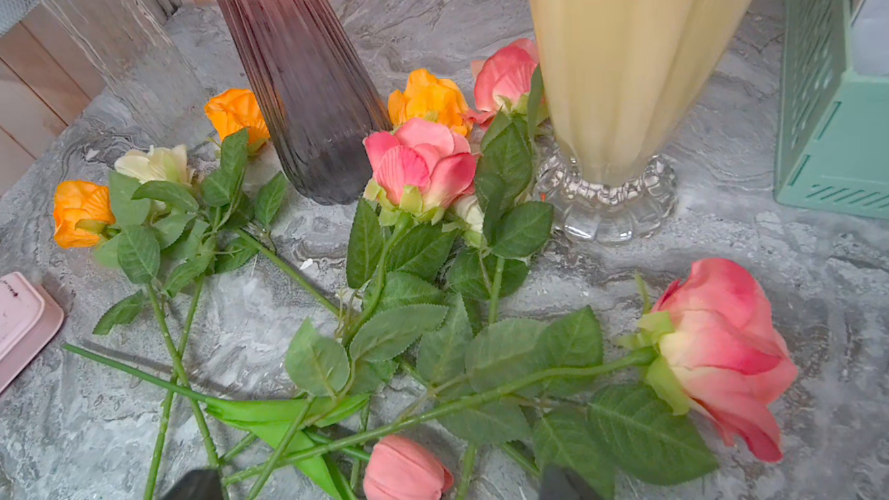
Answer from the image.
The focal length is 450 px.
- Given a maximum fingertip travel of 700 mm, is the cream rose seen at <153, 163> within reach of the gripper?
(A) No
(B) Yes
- (B) Yes
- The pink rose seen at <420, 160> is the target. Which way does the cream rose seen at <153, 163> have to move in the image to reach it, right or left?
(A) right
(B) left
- (A) right
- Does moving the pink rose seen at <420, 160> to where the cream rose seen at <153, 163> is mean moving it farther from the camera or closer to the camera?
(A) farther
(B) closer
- (A) farther
